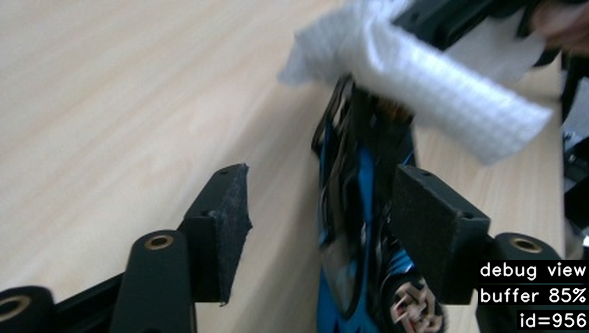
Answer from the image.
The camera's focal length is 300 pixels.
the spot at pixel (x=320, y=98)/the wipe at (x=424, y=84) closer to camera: The wipe at (x=424, y=84)
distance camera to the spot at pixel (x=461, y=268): 69 millimetres
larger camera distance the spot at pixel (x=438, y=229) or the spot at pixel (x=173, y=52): The spot at pixel (x=173, y=52)
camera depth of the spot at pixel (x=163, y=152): 182 millimetres
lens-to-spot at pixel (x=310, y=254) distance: 165 millimetres
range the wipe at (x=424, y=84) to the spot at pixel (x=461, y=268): 53 millimetres
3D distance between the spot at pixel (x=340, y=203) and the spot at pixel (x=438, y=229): 57 millimetres
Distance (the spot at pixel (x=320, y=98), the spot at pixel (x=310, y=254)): 117 millimetres
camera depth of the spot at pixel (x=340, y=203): 127 millimetres
